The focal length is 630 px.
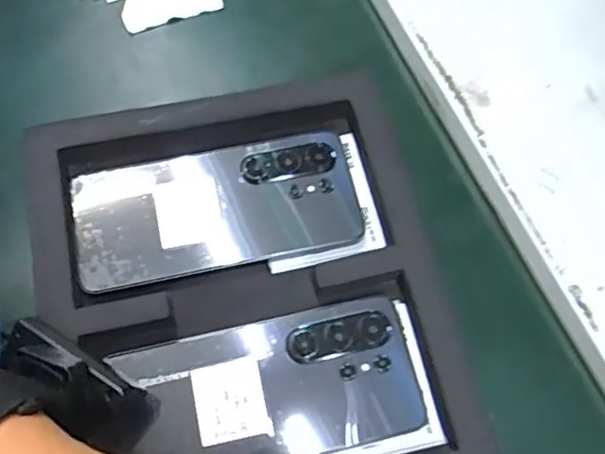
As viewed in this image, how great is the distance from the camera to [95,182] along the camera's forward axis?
0.38 m

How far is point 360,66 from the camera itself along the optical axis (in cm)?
42.4

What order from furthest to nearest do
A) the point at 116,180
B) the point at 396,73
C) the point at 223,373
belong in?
the point at 396,73 → the point at 116,180 → the point at 223,373

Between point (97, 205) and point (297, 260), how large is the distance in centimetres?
12.5

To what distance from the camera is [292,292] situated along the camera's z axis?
1.208ft

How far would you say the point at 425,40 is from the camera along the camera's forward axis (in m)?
0.43

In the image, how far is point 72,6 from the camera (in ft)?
1.50

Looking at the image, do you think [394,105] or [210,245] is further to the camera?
[394,105]

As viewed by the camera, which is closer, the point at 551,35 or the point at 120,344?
the point at 120,344

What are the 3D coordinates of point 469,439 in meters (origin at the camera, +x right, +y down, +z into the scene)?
(0.088, 0.112, 0.329)

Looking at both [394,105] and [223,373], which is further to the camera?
[394,105]

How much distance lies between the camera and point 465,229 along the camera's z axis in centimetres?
39.8

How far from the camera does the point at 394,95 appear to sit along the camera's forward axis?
425 millimetres

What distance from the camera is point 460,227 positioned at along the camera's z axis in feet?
1.30

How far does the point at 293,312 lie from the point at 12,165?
0.21m

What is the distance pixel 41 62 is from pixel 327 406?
30.8cm

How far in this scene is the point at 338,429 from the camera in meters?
0.34

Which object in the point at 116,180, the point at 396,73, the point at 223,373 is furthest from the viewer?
the point at 396,73

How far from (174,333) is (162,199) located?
82 mm

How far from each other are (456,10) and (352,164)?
142 mm

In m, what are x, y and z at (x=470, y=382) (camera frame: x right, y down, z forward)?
(0.095, 0.088, 0.353)

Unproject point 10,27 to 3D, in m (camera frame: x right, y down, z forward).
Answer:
(-0.208, -0.142, 0.445)

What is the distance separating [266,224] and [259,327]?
2.47 inches
